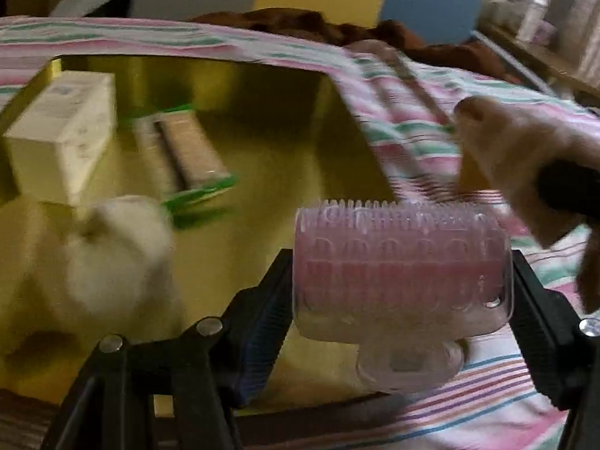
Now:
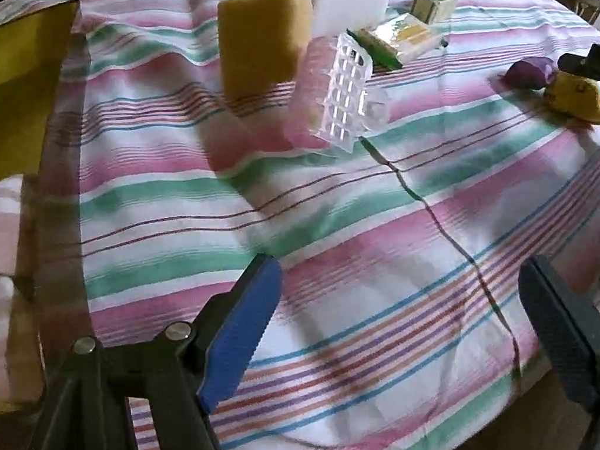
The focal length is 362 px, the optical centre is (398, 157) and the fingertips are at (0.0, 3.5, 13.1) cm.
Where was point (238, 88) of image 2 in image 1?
[463, 187]
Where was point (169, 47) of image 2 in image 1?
[392, 138]
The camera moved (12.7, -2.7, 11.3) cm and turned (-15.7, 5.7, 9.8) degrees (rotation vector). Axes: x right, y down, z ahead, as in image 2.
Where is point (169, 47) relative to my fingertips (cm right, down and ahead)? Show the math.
Same point in image 1: (392, 138)
Lens distortion: too large to triangulate
Depth: about 22.5 cm
Right of the camera: about -17.4 cm
Down from the camera: about -8.4 cm
Offset = (right, down, depth) - fingertips = (-17.4, -8.4, 22.5) - (0.0, 3.5, 13.1) = (-17.4, -11.9, 9.4) cm
Between the fingers? no
